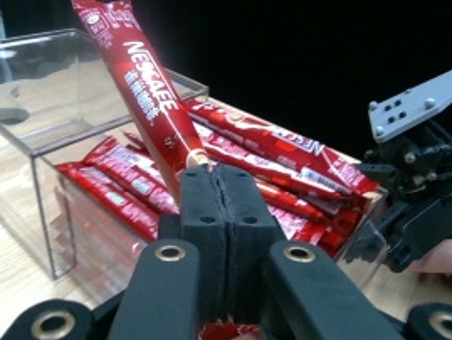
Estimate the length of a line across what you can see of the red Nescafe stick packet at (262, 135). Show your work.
Real size ≈ 14.2 cm
Opposite edges: (186, 101), (376, 188)
Size in pixels = √((376 − 186)² + (188 − 101)²) = 209 px
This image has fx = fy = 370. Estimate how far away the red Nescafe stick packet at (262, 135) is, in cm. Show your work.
Depth = focal length × real size ÷ size in pixels = 370 × 14.2 ÷ 209 = 25.1 cm
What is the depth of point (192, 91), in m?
0.290
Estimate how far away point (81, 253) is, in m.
0.234
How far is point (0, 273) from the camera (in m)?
0.264
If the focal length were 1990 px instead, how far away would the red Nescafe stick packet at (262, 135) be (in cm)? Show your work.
Depth = focal length × real size ÷ size in pixels = 1990 × 14.2 ÷ 209 = 135.2 cm
